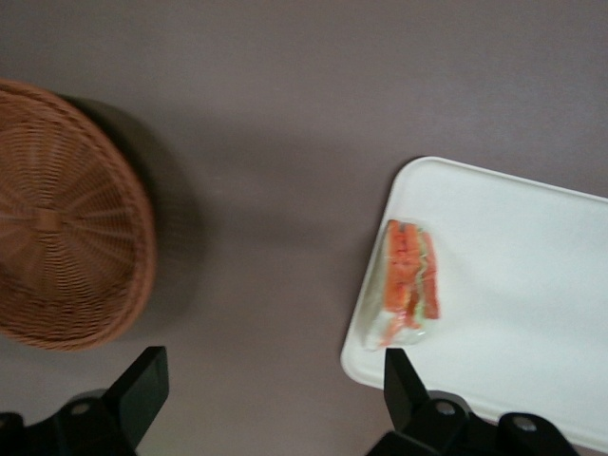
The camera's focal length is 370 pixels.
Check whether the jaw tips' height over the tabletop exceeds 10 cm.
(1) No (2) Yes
2
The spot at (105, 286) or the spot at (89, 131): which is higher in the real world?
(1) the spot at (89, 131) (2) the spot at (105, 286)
1
